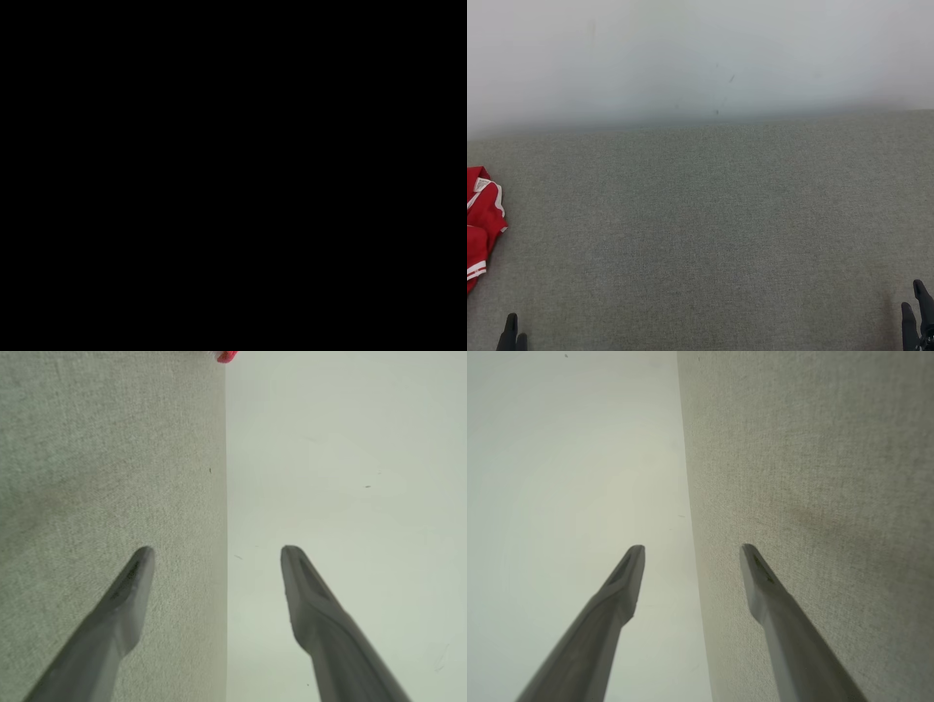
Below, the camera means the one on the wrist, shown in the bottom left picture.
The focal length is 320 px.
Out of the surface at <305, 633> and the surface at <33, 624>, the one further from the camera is the surface at <33, 624>.
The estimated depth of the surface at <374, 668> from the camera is 0.06 metres.
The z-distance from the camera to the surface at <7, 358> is 0.09 metres.
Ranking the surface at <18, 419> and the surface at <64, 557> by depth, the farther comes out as the surface at <64, 557>.
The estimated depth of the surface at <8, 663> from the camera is 0.11 metres.
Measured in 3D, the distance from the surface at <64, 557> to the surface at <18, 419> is 0.06 metres.
